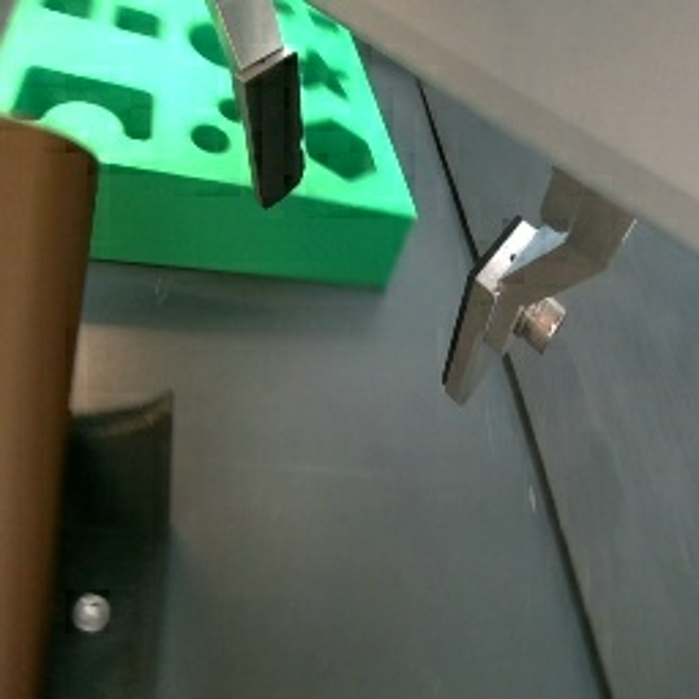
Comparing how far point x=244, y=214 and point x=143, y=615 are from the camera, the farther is point x=244, y=214.
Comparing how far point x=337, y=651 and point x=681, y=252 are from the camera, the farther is point x=681, y=252.
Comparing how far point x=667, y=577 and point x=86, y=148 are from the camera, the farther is point x=667, y=577.
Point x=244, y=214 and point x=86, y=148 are 122 mm apart.
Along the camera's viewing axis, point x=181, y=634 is 164 mm out.
